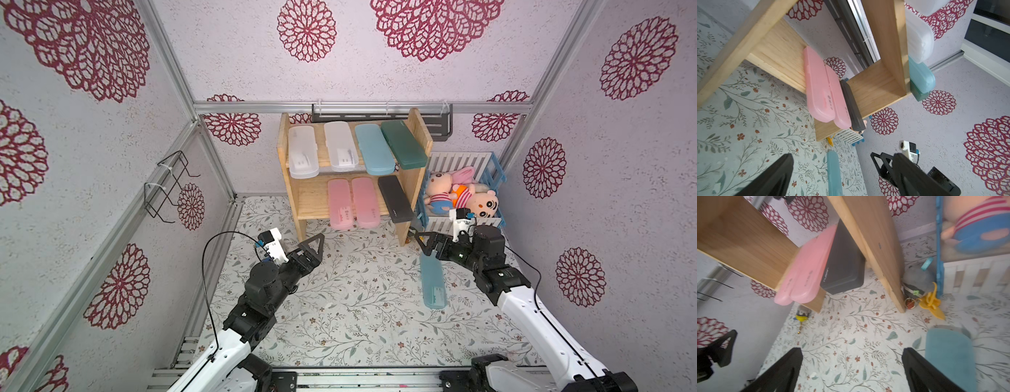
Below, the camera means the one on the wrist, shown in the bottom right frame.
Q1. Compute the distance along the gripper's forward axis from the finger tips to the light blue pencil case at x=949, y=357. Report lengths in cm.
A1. 8.5

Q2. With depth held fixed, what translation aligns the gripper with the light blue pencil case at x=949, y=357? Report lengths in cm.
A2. 20.0 right; 12.5 down

